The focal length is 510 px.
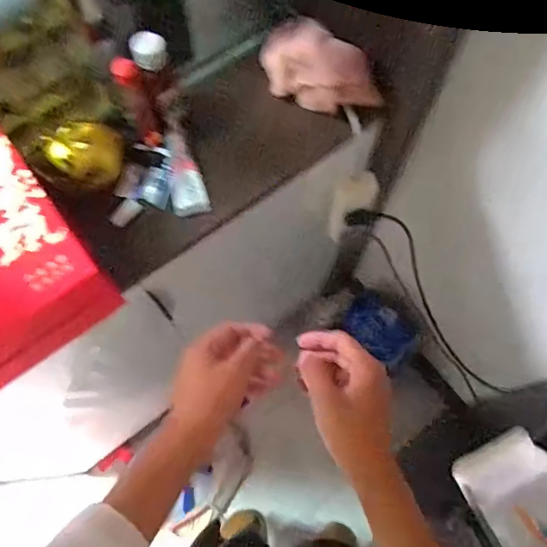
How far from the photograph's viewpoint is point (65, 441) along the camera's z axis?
1.35 meters

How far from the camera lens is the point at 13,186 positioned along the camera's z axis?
50.0cm

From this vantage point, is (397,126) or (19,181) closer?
(19,181)

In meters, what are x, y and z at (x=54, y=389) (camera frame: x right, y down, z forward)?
(-0.567, 0.301, 1.318)

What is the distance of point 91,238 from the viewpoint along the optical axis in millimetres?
584

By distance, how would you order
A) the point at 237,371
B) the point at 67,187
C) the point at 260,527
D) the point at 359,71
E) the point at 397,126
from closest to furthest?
the point at 237,371 → the point at 67,187 → the point at 359,71 → the point at 397,126 → the point at 260,527

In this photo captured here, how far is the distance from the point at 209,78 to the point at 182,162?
0.14m

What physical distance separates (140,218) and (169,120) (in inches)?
5.04

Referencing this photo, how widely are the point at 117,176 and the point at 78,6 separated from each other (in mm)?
244

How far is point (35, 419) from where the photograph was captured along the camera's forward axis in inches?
50.95

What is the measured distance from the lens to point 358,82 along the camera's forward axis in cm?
60.5

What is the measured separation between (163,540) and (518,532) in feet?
2.99

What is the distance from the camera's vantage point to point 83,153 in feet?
1.86

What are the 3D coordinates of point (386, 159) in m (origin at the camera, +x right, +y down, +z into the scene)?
(0.162, -0.164, 0.730)

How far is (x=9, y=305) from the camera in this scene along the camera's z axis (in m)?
0.47

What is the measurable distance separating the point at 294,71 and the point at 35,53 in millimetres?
299

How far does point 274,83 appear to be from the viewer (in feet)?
2.12

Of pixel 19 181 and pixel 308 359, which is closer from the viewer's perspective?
pixel 308 359

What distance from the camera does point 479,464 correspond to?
24.37 inches

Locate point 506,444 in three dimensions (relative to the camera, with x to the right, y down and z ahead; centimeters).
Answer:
(28.3, 20.9, 62.0)

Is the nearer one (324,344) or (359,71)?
(324,344)

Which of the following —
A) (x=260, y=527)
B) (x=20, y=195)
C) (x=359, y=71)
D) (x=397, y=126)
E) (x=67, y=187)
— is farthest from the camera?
(x=260, y=527)

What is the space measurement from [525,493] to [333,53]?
1.837 feet
